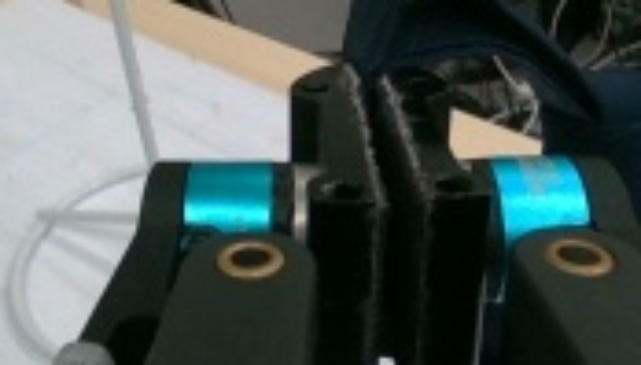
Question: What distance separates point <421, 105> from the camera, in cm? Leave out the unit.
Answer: 10.3

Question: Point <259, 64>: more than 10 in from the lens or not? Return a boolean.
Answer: true

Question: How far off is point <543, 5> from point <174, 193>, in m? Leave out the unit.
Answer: 1.595

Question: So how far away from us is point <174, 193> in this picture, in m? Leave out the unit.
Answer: 0.088

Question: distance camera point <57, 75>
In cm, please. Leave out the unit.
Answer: 51.4

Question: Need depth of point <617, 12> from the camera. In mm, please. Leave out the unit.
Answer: 1669

